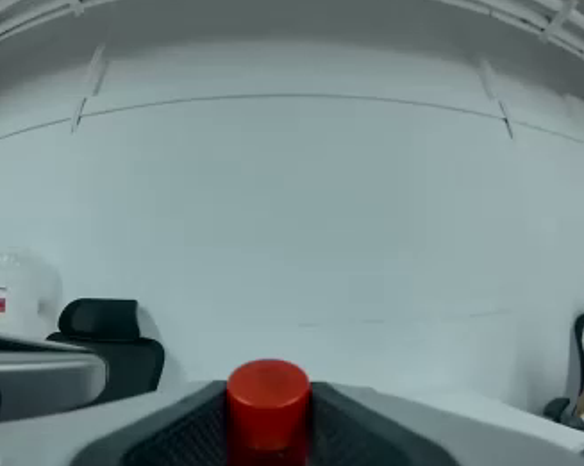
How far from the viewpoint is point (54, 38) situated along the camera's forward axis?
55.81 inches

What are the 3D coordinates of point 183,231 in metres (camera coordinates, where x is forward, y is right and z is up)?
(1.064, -0.451, 0.010)

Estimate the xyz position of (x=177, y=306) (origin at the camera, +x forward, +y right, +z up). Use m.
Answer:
(0.984, -0.449, -0.288)

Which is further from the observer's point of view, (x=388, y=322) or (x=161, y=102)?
(x=161, y=102)

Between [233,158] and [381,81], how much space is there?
922mm

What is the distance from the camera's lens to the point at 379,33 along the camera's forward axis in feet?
4.884

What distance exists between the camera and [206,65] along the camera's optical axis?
4.363 ft

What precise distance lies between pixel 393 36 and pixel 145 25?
1.643 m

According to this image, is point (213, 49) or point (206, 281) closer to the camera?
point (206, 281)

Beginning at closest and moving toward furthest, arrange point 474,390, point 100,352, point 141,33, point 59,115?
1. point 100,352
2. point 474,390
3. point 59,115
4. point 141,33

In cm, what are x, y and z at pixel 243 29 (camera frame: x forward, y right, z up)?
(143.2, -27.7, 125.7)

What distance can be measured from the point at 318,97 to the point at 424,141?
1.865ft

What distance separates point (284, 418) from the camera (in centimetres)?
8.9

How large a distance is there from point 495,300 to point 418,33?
1.718 meters

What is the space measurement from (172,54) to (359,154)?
1241 millimetres

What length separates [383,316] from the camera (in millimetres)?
1024

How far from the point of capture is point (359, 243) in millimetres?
1096

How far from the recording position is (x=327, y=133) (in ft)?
4.037

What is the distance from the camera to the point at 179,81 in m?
1.289

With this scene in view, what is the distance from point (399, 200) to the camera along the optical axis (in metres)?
1.158

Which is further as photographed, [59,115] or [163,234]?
[59,115]

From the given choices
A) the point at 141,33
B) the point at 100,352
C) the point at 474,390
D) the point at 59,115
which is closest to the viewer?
the point at 100,352

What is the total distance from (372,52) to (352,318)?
148.2 cm
